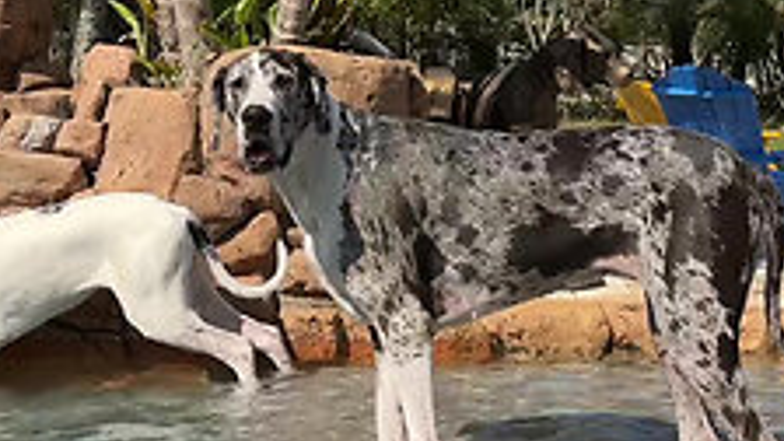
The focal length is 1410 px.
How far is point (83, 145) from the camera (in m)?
7.15
